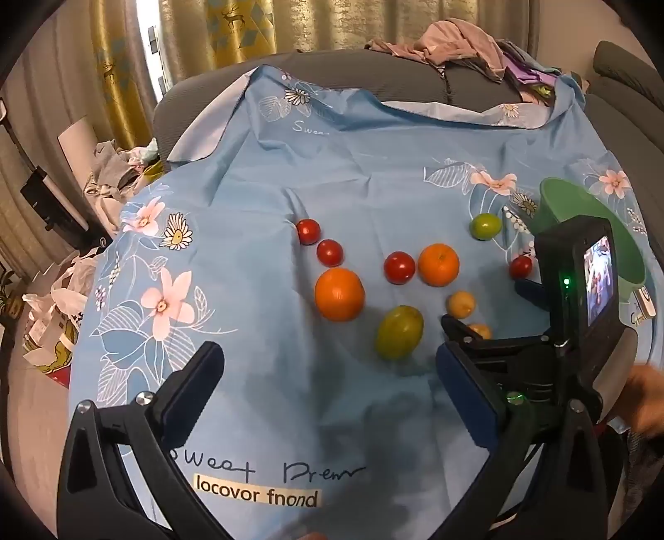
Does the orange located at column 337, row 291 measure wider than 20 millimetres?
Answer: yes
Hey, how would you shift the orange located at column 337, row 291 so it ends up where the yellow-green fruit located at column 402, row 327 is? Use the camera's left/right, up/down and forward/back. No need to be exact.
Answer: right 49 millimetres; down 27 millimetres; back 15 millimetres
